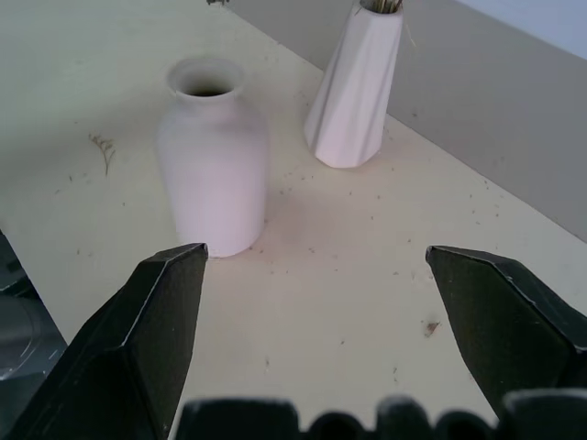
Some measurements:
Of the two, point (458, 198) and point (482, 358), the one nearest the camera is point (482, 358).
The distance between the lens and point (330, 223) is 33 cm.
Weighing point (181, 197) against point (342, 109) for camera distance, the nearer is point (181, 197).
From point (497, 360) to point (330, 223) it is 26 cm.
